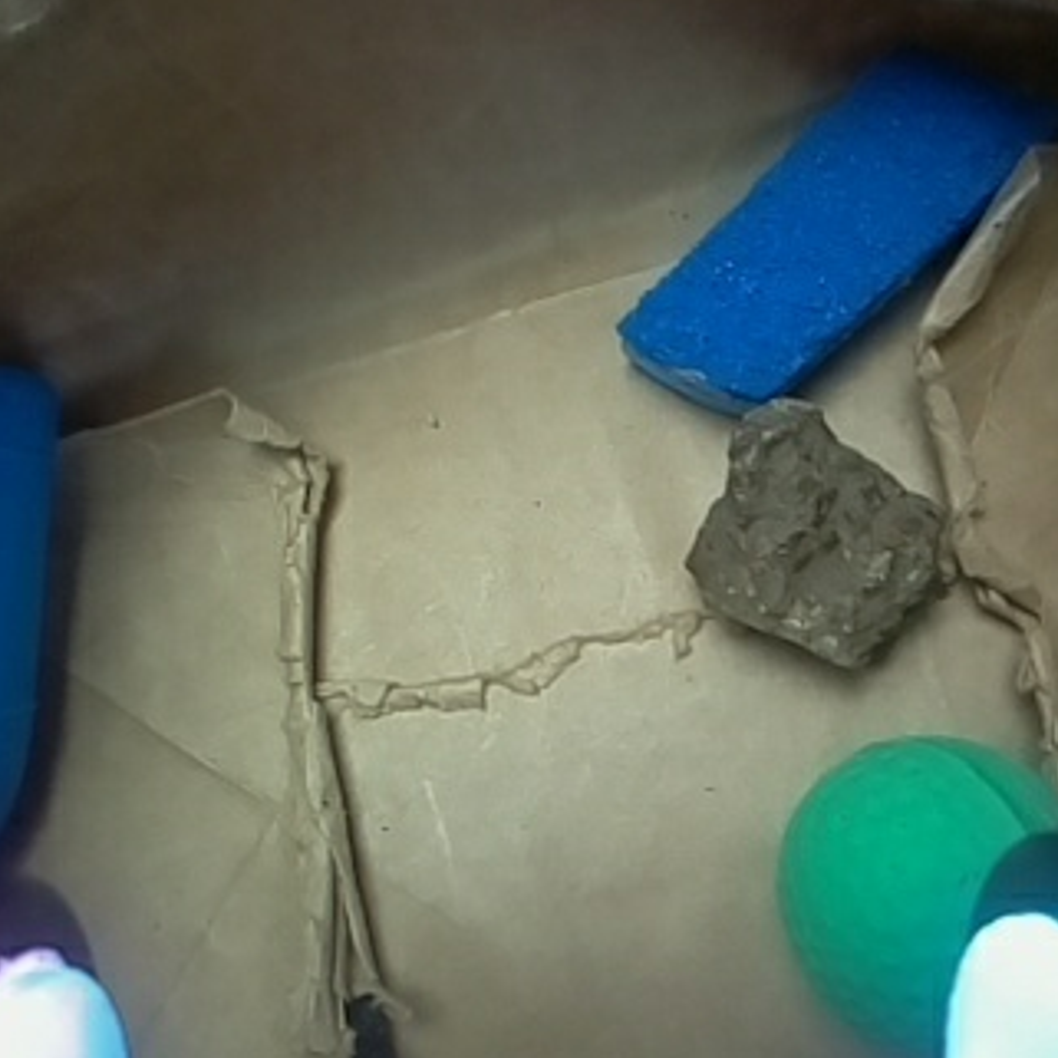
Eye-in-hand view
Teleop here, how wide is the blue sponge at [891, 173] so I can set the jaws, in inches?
Probably around 1.1 inches.
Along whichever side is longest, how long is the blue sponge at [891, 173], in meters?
It measures roughly 0.069 meters.
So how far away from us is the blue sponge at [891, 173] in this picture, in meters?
Estimated at 0.164 meters.
